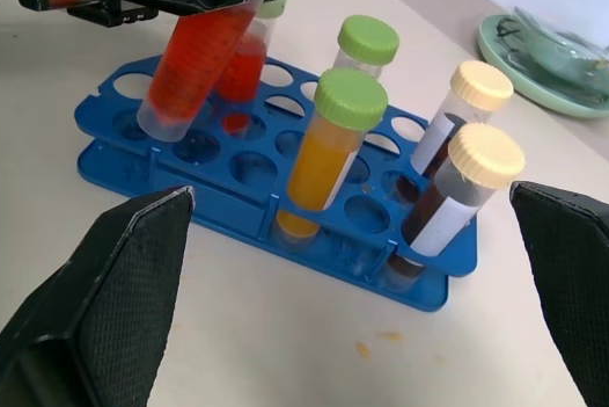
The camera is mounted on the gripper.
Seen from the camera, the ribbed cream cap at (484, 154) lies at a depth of 21 cm.
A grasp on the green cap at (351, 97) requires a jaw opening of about 3 cm.
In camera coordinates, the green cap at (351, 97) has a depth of 21 cm.
